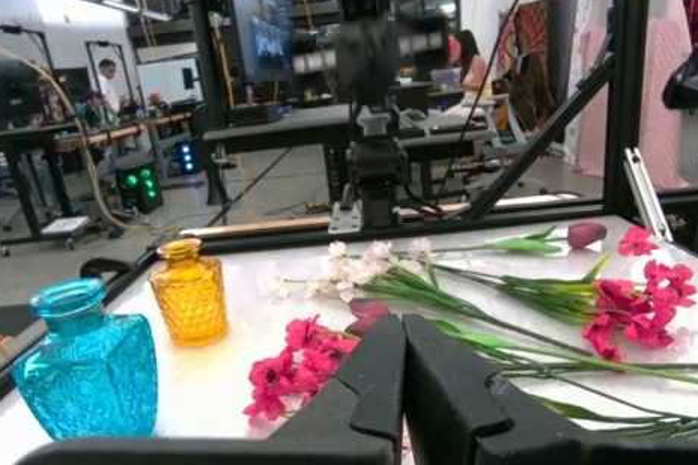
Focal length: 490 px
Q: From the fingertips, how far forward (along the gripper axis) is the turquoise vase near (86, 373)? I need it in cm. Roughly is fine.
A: 18 cm
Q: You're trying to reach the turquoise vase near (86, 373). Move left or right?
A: left
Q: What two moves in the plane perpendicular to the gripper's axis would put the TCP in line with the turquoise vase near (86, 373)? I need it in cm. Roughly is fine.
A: left: 19 cm, down: 12 cm
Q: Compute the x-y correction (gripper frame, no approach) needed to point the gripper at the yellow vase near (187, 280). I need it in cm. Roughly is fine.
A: left: 18 cm, down: 13 cm
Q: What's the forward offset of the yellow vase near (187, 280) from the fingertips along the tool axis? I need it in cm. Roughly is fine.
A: 36 cm
